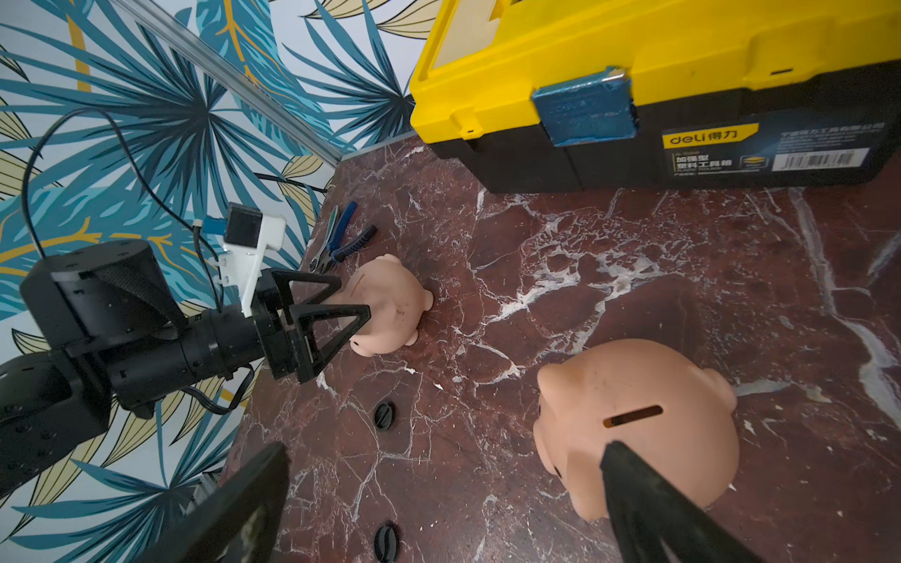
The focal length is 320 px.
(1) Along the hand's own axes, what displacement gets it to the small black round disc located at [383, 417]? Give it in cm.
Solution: left by 8.2; down by 25.4; forward by 23.5
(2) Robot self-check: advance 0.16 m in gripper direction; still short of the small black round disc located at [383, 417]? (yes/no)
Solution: yes
